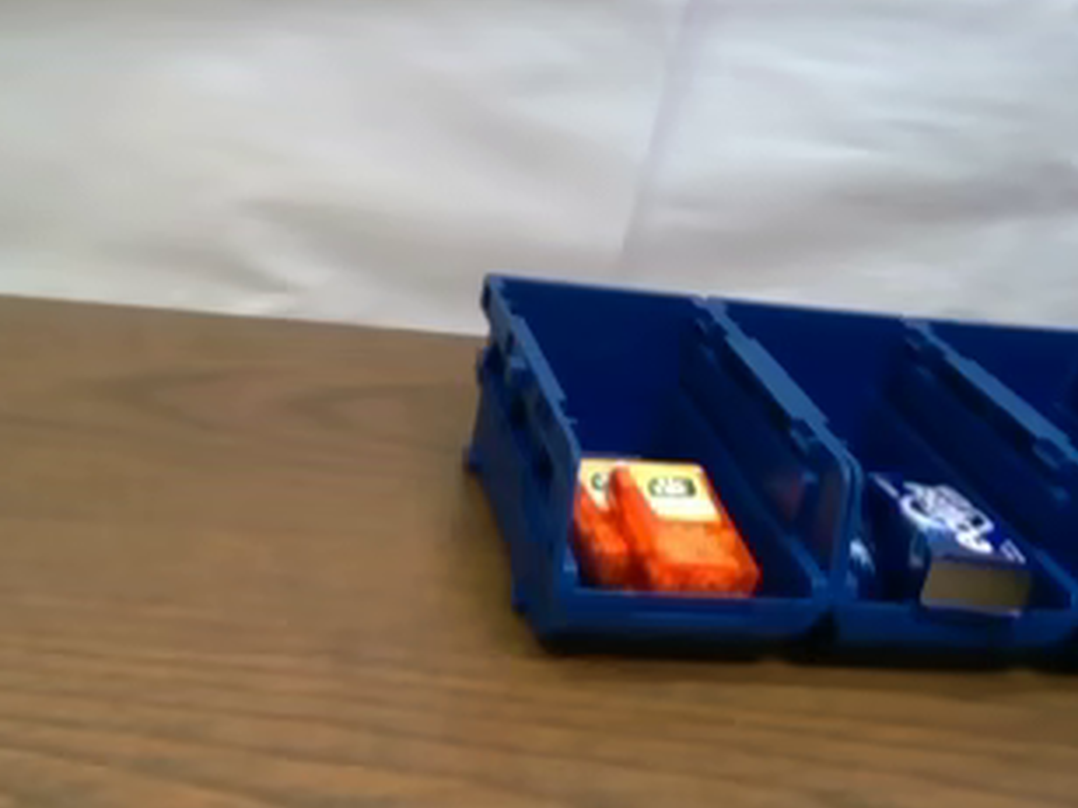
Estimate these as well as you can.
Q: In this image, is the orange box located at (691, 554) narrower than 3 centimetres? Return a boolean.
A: false
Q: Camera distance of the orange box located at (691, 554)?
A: 38.5 centimetres
